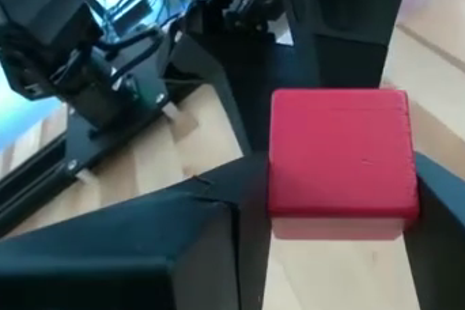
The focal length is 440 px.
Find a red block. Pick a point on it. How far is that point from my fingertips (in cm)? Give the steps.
Where the fingertips would meet: at (330, 177), depth ≈ 11.0 cm
Red block: at (344, 188), depth ≈ 9.0 cm
Forward = object depth - fingertip depth = 9.0 - 11.0 = -2.0 cm
Right of the fingertips ≈ 0.1 cm
Down from the fingertips ≈ -0.1 cm
Total distance = √(forward² + right² + down²) = √((-2.0)² + 0.1² + (-0.1)²) = 2.0 cm
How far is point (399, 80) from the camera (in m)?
0.317
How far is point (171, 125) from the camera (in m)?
0.423
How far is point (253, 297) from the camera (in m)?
0.081
